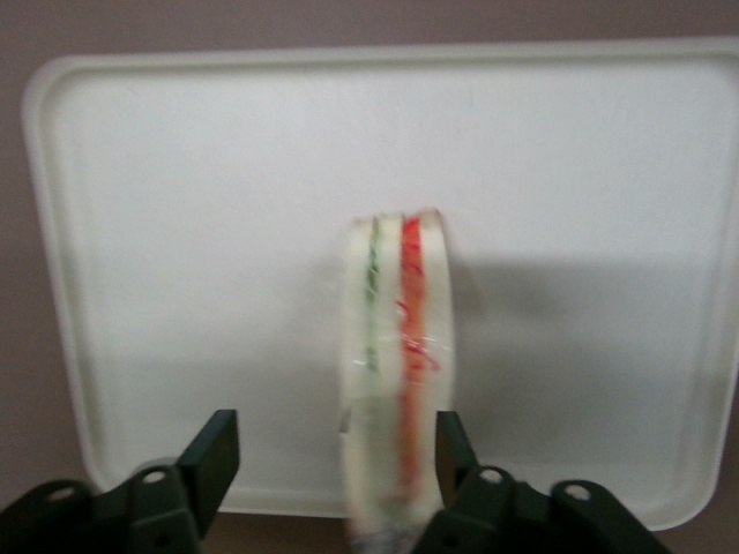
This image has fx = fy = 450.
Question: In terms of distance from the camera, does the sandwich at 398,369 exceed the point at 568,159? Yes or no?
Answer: No.

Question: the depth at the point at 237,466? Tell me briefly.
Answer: Somewhere near 0.155 metres.

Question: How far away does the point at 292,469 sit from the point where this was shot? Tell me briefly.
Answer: Close to 0.284 metres.

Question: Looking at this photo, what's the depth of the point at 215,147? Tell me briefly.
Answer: Around 0.243 metres.

